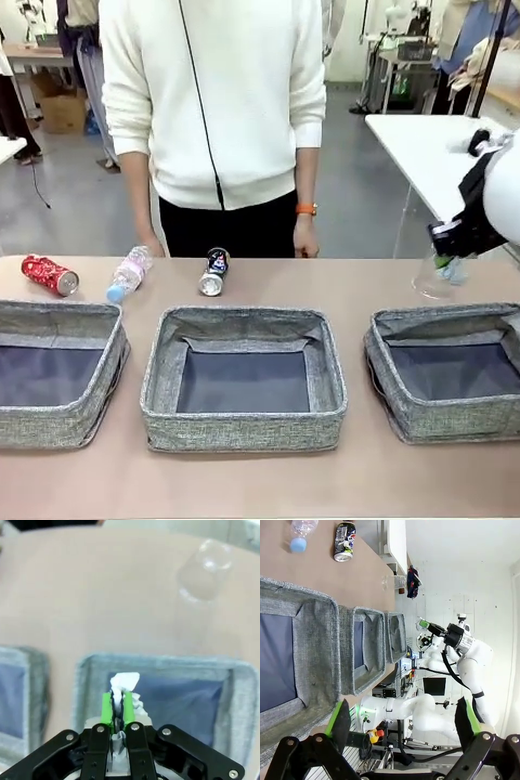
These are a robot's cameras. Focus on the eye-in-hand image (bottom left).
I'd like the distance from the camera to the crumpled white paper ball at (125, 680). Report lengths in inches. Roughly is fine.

6 inches

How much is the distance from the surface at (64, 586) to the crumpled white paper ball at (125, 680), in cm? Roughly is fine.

28 centimetres

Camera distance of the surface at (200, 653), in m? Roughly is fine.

0.35 metres

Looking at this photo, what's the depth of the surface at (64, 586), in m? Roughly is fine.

0.36 metres

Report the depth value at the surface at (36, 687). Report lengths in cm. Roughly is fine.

30 centimetres

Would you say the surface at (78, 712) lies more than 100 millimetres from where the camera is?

Yep

